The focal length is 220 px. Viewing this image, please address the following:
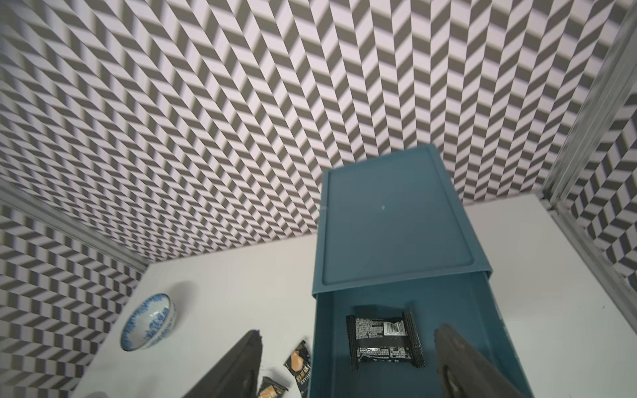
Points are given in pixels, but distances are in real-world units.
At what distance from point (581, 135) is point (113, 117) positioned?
2.709 feet

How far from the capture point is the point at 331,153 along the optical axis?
432mm

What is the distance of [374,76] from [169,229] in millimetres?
623

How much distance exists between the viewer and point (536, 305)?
0.374m

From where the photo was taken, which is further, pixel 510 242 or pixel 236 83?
pixel 510 242

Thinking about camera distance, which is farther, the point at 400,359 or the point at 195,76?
the point at 195,76

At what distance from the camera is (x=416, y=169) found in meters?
0.327

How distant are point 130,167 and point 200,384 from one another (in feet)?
1.844

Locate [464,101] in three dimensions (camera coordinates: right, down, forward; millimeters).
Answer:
(220, -159, 362)

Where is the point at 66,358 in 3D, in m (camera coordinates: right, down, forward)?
(-0.657, 0.352, 0.554)

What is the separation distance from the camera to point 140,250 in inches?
26.85

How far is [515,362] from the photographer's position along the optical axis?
0.183 metres

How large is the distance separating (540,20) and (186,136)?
1.834 ft

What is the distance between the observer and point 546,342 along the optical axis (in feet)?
1.123

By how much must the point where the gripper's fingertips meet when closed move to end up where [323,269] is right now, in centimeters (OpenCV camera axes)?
(-1.2, 1.9, 16.8)

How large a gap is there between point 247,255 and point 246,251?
0.017 meters

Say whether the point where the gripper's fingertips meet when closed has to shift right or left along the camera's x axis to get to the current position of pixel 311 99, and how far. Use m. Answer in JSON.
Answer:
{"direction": "left", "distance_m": 0.035}

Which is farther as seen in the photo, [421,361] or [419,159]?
[419,159]

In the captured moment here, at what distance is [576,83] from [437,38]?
0.238 m

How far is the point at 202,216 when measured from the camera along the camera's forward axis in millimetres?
566

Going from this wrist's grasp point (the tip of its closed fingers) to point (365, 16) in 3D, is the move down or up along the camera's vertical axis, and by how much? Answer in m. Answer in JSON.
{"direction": "up", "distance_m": 0.281}

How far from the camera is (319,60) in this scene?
0.322 m

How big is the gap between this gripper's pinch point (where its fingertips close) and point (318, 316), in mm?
177

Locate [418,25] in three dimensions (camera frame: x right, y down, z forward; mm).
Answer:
(117, -222, 293)

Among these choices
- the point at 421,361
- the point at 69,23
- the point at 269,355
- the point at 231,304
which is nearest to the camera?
the point at 421,361

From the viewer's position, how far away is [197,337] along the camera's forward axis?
507 mm

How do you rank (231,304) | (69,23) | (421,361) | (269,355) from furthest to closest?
(231,304)
(269,355)
(69,23)
(421,361)
